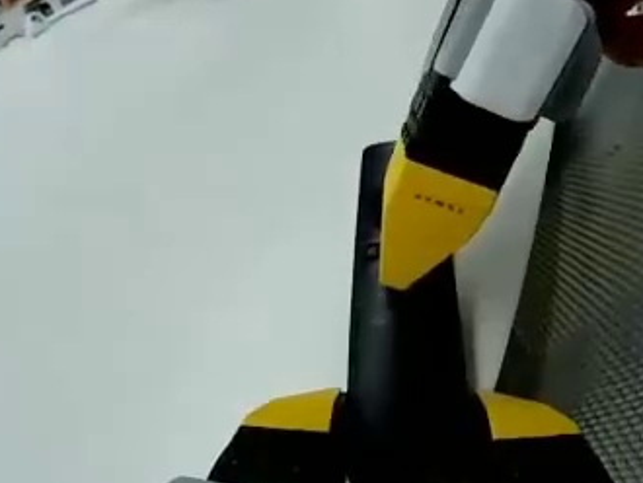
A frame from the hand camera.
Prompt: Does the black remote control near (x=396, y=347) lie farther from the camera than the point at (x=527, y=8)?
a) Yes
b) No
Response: a)

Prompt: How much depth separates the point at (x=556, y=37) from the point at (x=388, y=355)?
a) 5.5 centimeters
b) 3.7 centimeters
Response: a)

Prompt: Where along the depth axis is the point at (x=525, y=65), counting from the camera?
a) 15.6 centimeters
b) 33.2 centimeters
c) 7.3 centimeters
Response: c)

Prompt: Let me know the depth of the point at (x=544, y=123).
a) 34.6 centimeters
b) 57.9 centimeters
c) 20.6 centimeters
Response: c)

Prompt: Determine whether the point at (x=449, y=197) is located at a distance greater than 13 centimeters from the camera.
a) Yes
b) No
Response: b)

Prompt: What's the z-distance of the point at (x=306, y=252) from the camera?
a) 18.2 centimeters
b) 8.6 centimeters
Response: a)

